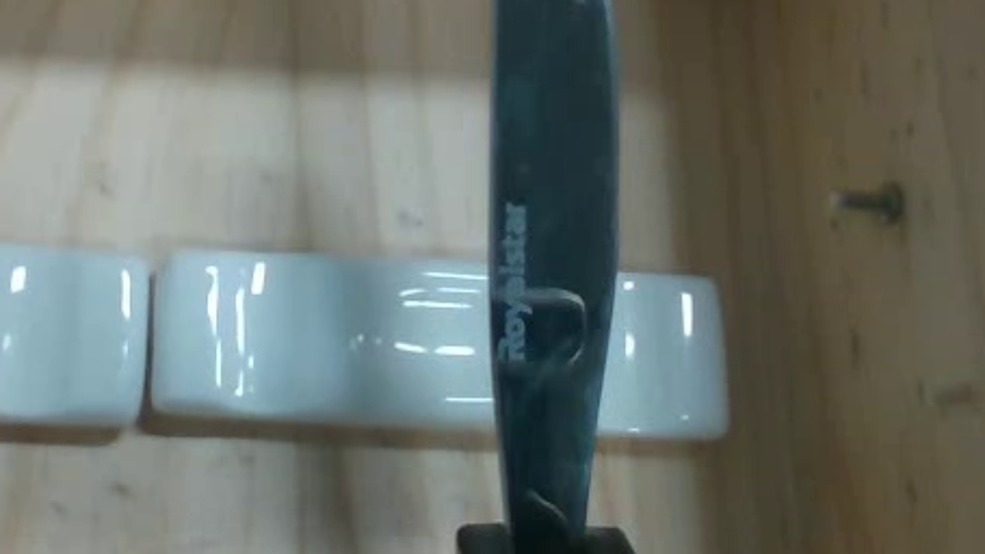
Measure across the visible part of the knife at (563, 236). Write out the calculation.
Real span ~ 1.6 cm
Endpoints: (490, 236), (615, 236)
Apparent span = 615 - 490 = 125 px
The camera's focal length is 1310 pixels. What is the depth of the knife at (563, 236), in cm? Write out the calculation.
Depth = focal length * real span / apparent span = 1310 * 1.6 / 125 = 16.8 cm
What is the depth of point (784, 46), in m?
0.281
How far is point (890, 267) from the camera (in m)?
0.244
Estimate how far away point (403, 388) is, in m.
0.254
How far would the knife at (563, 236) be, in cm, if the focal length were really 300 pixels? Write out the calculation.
Depth = focal length * real span / apparent span = 300 * 1.6 / 125 = 3.8 cm
